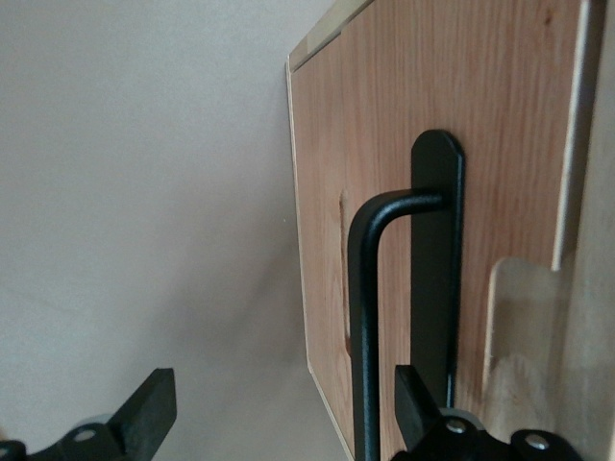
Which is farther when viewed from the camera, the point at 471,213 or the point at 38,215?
the point at 38,215

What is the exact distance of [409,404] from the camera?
123mm

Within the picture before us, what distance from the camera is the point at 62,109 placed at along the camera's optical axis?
1.020 feet

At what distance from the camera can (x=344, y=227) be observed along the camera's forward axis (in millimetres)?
244

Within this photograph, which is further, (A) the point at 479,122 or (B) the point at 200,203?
(B) the point at 200,203

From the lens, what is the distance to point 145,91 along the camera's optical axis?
0.323 metres

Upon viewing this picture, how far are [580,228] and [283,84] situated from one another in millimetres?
311

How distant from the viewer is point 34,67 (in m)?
0.299

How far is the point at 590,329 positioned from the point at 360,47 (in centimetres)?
15.6

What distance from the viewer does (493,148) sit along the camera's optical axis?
0.350 feet

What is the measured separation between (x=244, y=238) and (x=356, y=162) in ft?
0.651

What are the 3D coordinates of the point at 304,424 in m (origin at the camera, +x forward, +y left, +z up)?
(0.452, 0.007, -0.229)

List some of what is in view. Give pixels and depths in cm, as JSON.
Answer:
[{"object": "top drawer", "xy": [423, 144], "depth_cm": 13.5}, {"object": "black bar handle", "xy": [363, 318], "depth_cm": 13.1}]

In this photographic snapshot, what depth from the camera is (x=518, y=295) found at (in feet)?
0.356

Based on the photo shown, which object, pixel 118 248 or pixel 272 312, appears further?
pixel 272 312

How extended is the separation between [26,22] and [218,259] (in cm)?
24.5

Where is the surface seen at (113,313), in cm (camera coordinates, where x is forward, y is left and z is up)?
(36.2, 19.2, -7.6)

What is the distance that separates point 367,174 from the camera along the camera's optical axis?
196mm
